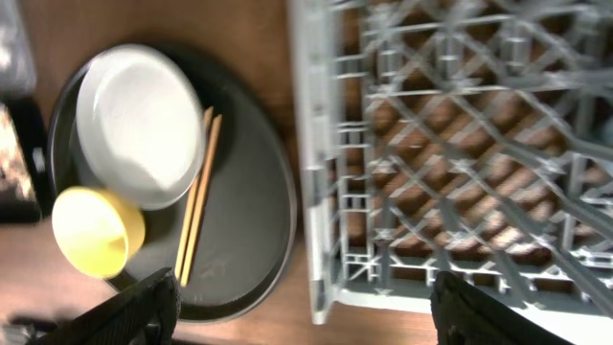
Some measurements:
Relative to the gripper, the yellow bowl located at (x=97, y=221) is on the left.
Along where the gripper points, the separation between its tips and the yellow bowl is 28.5 centimeters.
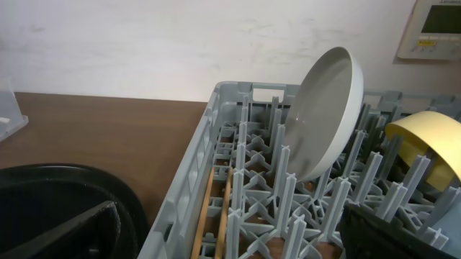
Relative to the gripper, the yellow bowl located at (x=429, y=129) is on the right.
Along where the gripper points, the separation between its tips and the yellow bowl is 19.0 centimeters.
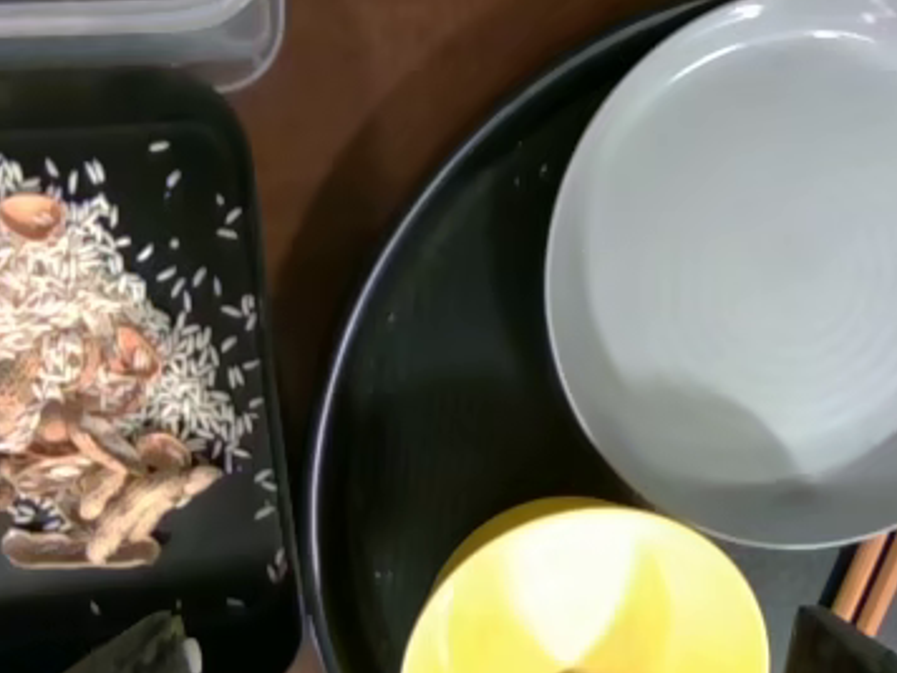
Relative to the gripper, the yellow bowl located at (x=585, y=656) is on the right.
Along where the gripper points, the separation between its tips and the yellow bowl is 15.7 centimeters.
